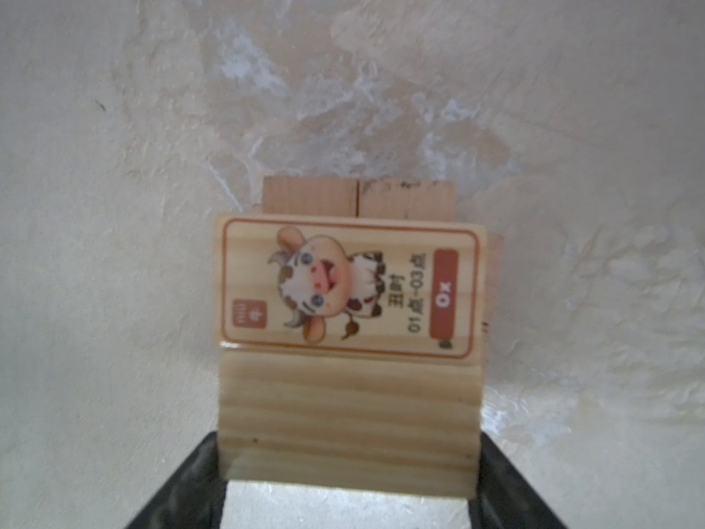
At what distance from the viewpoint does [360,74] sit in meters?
0.118

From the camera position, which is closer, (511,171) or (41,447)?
(511,171)

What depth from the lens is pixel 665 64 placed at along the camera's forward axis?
0.371 feet

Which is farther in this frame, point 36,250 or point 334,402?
point 36,250

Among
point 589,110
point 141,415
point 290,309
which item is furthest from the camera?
point 141,415

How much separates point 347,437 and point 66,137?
132mm

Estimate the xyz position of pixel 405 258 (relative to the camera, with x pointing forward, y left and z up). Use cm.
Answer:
(8.0, -1.1, 0.1)

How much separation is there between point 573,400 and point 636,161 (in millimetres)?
75

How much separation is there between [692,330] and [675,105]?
0.067 m

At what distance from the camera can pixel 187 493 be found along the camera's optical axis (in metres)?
0.075

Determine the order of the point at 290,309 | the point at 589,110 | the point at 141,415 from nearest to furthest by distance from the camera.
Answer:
the point at 290,309, the point at 589,110, the point at 141,415

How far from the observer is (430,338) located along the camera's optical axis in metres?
0.082

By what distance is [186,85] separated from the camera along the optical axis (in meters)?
0.121

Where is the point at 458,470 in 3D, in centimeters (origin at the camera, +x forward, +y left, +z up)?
(8.5, -2.4, -4.3)

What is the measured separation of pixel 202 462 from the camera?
0.083 meters

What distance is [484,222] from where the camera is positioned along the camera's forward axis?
12.2 cm

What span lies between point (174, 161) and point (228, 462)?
0.296ft

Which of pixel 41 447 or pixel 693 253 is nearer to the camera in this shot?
pixel 693 253

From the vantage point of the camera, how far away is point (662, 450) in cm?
12.7

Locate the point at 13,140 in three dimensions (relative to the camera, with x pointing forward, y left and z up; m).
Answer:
(0.127, 0.119, 0.041)

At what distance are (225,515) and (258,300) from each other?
9.9 centimetres

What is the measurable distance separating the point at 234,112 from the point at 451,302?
0.092 m

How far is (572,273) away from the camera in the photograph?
0.122 metres
